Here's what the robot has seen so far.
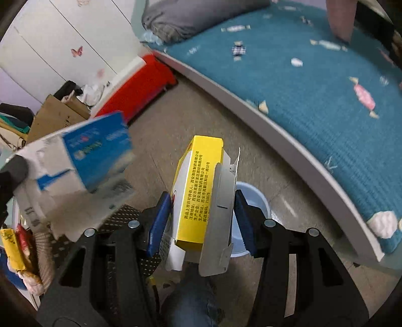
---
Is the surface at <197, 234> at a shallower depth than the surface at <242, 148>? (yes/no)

Yes.

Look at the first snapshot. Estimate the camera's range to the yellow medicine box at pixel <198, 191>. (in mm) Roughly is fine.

Approximately 96 millimeters.

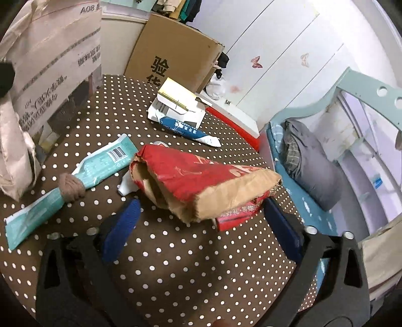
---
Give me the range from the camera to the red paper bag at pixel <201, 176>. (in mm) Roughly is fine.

It's about 92 millimeters away.

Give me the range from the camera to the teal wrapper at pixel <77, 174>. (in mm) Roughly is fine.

About 87 millimeters.

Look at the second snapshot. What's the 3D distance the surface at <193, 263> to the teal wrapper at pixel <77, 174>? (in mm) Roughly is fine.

Straight line: 115 millimeters.

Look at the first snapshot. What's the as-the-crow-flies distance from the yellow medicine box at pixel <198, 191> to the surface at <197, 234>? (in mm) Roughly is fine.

Straight line: 28 millimeters.

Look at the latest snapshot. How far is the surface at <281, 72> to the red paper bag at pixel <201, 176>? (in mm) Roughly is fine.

About 1556 millimeters, straight-line.

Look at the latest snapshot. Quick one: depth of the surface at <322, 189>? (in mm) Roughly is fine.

1021 millimeters, roughly.

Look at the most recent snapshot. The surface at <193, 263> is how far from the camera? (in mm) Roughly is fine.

It's roughly 103 millimeters from the lens.

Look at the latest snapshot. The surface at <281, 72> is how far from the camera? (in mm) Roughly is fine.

I'd say 1186 millimeters.

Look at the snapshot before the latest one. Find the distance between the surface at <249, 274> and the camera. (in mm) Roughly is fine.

Its depth is about 538 millimeters.

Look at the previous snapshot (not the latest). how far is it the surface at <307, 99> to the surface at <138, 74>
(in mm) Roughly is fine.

About 1151 millimeters, straight-line.

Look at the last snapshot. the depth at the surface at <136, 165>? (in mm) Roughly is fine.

Looks like 101 millimeters.

